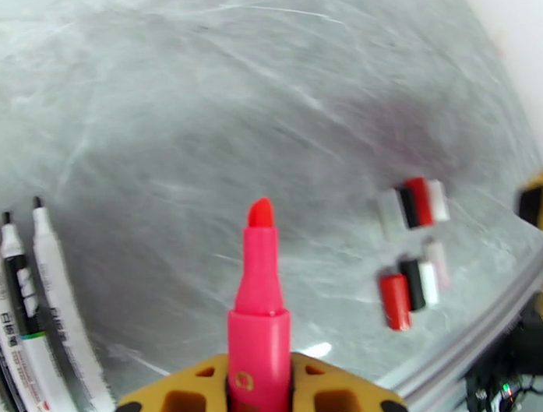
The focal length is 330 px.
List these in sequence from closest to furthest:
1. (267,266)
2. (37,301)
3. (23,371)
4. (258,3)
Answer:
(267,266)
(23,371)
(37,301)
(258,3)

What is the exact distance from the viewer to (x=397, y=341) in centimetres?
21.2

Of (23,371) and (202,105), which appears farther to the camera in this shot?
(202,105)

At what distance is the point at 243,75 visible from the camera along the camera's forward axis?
208mm

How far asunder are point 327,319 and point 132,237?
0.417ft

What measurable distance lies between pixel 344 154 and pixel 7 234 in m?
0.221

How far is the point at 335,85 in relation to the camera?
0.771 ft

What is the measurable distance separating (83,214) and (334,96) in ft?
0.620

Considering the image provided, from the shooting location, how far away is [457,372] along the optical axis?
0.231 meters

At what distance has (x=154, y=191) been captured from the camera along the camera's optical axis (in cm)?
17.4

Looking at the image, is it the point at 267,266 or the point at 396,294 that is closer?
the point at 267,266

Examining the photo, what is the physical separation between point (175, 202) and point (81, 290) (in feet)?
0.241

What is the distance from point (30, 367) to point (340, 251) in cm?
20.1

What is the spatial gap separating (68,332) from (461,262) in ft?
0.980

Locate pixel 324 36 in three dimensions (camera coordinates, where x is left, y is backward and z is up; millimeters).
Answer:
(-45, -243, 141)

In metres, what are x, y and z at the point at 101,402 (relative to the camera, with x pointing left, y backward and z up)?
(0.089, -0.130, -0.104)

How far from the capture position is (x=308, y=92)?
22.4 cm

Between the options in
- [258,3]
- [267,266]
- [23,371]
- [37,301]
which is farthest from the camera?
[258,3]

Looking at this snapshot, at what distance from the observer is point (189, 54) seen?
0.198 meters

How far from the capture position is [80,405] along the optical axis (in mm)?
133

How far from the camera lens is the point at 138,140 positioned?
0.577 ft

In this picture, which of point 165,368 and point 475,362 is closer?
point 165,368

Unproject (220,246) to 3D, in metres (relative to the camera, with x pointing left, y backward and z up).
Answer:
(0.028, -0.182, -0.023)
